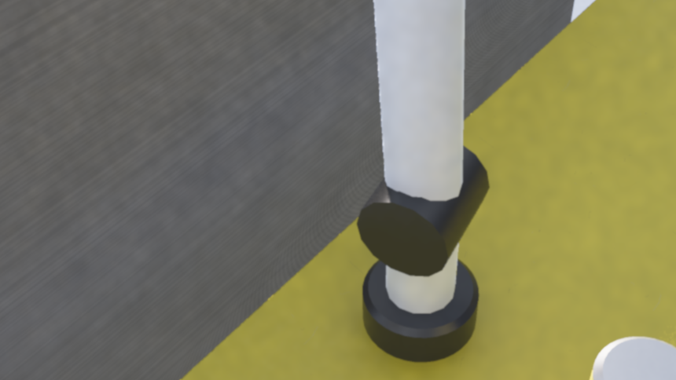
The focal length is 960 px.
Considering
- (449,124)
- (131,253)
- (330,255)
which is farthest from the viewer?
(131,253)

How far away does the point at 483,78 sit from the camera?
1148 millimetres

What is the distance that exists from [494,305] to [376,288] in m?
0.090

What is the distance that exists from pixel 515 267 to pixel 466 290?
7.3cm

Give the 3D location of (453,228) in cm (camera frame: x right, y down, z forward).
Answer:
(6.6, 2.2, 55.1)

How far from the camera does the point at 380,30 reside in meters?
0.482

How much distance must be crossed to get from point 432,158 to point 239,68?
11.23 inches

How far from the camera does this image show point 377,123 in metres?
0.989

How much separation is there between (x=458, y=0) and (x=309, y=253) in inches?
22.05

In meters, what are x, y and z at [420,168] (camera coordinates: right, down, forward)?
(0.046, -0.012, 0.530)

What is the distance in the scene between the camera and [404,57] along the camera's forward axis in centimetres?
48.1

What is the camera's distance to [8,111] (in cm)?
60.1

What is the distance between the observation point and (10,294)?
2.214 feet

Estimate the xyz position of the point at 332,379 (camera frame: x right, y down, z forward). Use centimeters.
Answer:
(-0.3, 12.4, 62.8)

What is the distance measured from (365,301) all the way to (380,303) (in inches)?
0.43

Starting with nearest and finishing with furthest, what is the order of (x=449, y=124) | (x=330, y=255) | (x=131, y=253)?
(x=449, y=124)
(x=330, y=255)
(x=131, y=253)

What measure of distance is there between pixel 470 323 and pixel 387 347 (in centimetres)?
5.6

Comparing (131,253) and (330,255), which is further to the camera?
(131,253)

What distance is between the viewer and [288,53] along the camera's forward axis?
80.9cm

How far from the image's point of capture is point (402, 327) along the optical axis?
2.013ft

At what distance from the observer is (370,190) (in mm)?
1044

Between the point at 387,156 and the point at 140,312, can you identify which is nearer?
the point at 387,156

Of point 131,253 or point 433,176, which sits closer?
point 433,176
